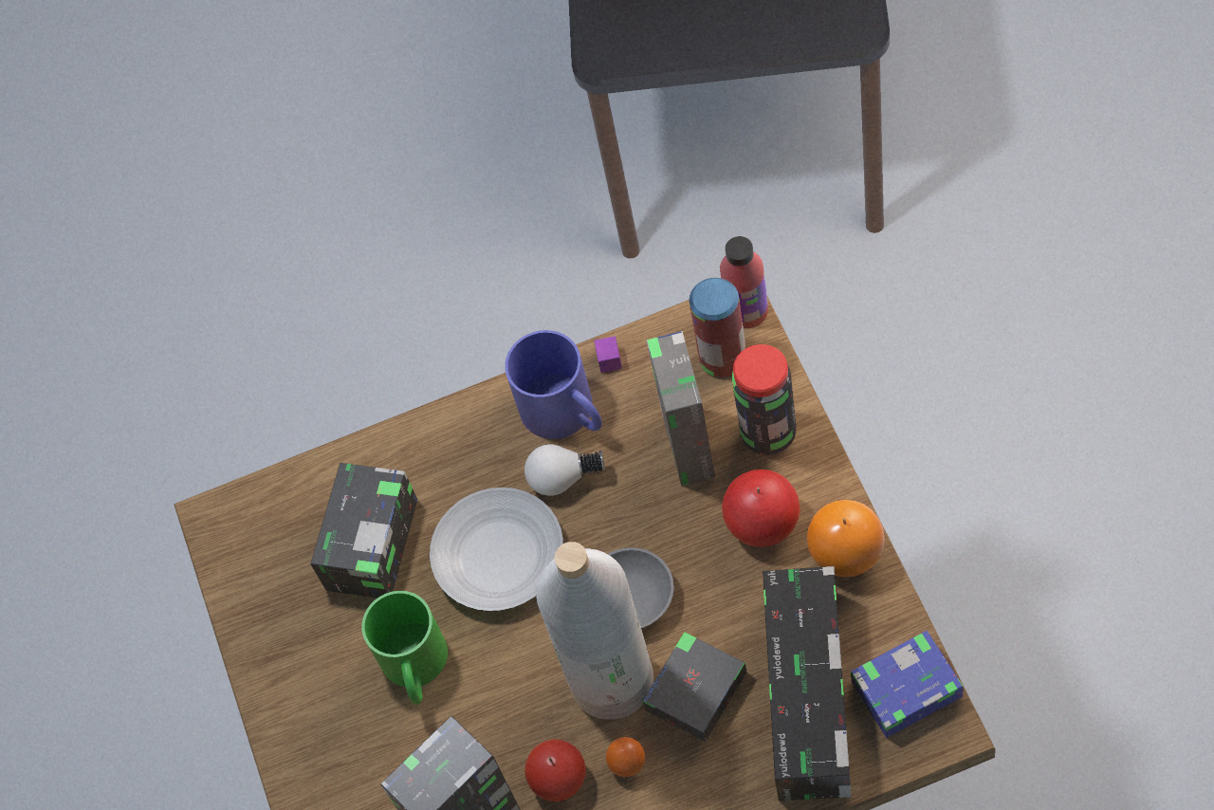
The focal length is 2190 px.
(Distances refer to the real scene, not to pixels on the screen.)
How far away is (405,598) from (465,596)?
0.079 meters

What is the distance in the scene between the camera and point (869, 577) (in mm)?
2295

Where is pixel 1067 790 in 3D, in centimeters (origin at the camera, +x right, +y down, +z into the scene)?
(61.6, 51.5, 292.2)

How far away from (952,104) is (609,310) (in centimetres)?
64.6

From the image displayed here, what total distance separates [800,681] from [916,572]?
0.953 metres

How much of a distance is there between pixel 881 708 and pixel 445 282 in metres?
1.433

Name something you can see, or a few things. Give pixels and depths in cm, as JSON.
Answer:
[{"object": "plate", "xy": [494, 548], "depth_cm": 236.0}]

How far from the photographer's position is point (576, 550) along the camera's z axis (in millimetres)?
2007

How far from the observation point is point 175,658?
3177 millimetres

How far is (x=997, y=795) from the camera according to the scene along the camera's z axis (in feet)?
9.616

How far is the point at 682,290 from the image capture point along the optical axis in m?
3.367

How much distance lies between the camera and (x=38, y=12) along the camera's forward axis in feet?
12.454

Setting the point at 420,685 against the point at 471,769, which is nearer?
the point at 471,769

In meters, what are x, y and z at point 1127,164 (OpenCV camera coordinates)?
(0.803, -0.371, 3.375)

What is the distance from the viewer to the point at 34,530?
3.307 meters

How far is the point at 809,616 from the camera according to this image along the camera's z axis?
2.209 m

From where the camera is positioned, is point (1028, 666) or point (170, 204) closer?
point (1028, 666)
